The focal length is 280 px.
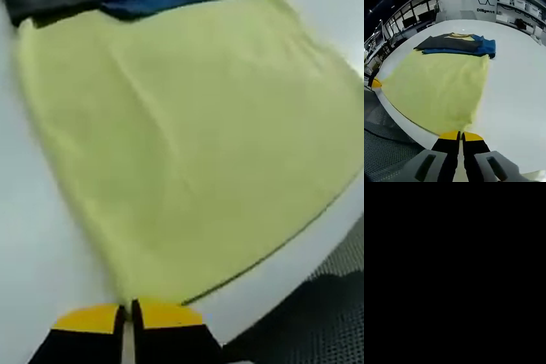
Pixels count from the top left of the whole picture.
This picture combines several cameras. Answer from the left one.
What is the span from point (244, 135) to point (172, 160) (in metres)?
0.060

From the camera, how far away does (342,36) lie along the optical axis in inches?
13.20

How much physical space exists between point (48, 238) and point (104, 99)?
0.099 meters

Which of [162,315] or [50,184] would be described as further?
[50,184]

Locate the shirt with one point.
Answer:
[197, 140]

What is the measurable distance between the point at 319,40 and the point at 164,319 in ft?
1.200

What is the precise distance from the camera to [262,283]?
16.1 cm

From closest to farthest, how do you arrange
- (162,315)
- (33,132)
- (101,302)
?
(162,315), (101,302), (33,132)

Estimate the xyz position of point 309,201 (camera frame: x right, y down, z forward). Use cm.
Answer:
(9.7, 1.4, 19.2)

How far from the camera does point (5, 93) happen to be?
0.516 feet

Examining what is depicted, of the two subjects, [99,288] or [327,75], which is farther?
[327,75]

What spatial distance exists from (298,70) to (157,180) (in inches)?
7.79

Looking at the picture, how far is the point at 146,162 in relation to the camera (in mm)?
167

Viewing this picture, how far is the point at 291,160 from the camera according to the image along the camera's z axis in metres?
0.201

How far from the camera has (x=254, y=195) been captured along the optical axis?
180mm

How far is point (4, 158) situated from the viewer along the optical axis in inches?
5.59

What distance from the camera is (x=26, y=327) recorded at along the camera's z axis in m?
0.114

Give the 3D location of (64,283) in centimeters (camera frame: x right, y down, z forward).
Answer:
(-6.0, 5.4, 12.9)
